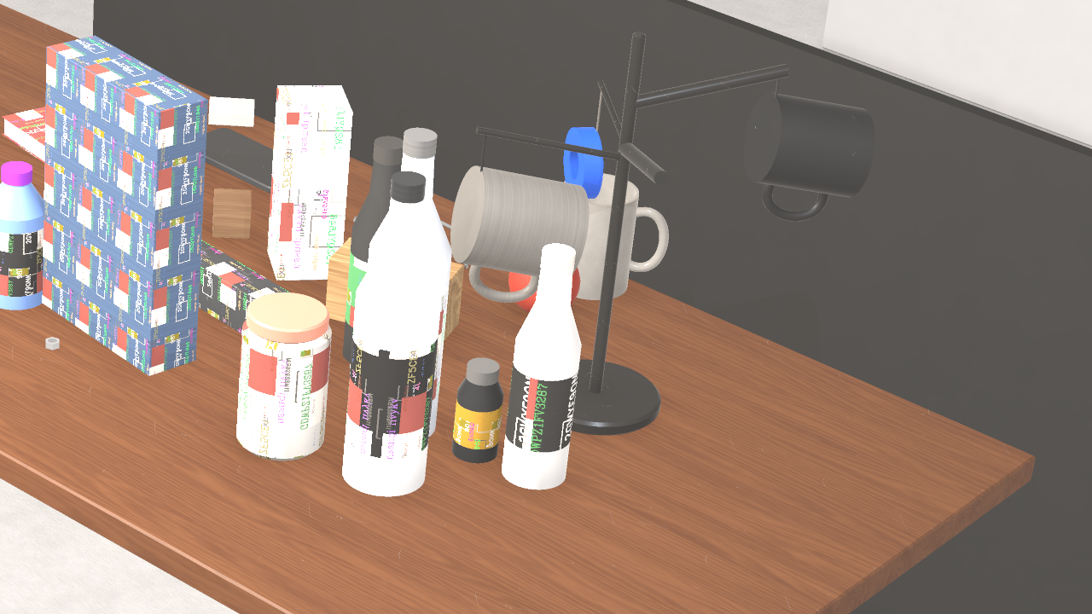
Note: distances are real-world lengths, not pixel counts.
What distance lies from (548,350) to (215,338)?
41.8cm

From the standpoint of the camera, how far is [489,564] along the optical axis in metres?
2.401

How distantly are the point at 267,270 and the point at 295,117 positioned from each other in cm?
18.7

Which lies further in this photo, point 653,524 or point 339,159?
point 339,159

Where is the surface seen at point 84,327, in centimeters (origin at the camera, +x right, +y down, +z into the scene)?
(-45.3, 2.1, 269.6)

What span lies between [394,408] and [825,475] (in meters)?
0.434

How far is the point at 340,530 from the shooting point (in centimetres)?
242.6

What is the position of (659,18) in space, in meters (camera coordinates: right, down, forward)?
(0.134, -0.339, 3.224)

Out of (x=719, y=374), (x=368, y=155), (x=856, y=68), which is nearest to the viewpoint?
(x=719, y=374)

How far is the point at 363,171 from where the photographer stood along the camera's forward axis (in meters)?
3.093

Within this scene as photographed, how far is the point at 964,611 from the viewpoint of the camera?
321.9 cm

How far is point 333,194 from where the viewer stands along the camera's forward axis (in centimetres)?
280.4

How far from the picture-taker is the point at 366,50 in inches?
139.22

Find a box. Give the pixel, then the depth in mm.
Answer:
(308, 180), 2790 mm

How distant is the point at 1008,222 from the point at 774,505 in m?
0.624

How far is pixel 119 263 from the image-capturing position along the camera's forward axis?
262.0 cm

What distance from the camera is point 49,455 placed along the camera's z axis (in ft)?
8.165

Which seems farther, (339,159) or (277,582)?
(339,159)
